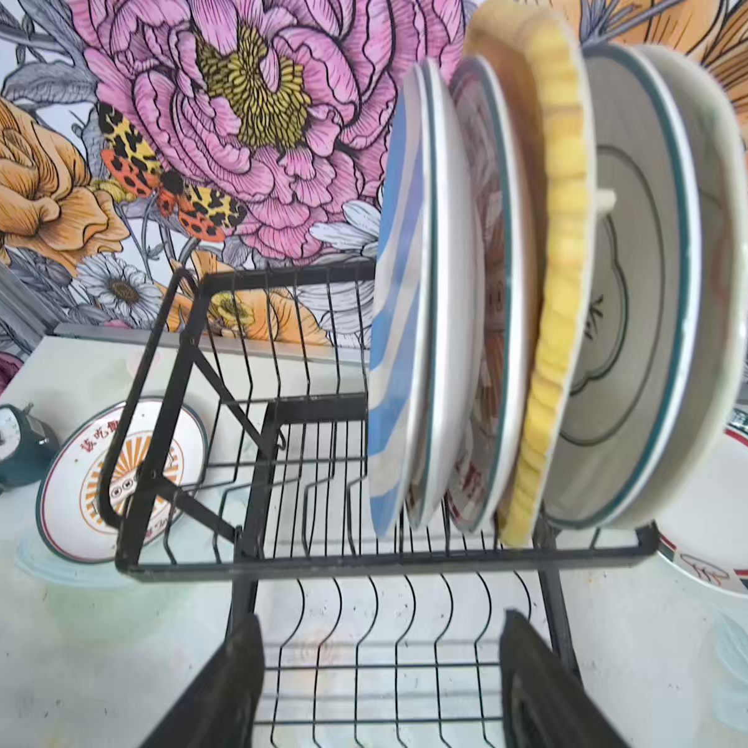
Suppose two grippers wait at opposite side edges of the image. Which one, right or left, has the shorter reach to the teal-rimmed plate @ (515, 273)?
Answer: right
Relative to the teal-rimmed plate @ (515, 273), is steering to the right a move away from or toward it?
Answer: toward
